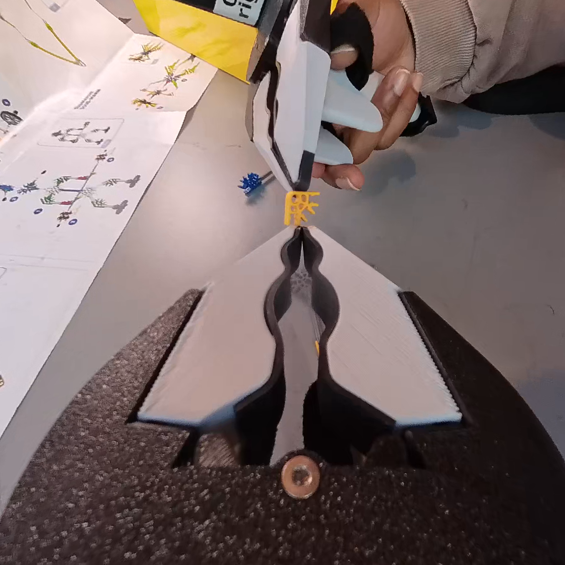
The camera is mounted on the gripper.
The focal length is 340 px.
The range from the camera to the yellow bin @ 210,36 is 13.8 inches.
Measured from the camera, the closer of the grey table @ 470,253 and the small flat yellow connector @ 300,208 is the small flat yellow connector.
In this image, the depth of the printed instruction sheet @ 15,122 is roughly 13.9 inches.
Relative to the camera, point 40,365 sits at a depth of 8.4 inches.
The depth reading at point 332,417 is 3.0 inches.
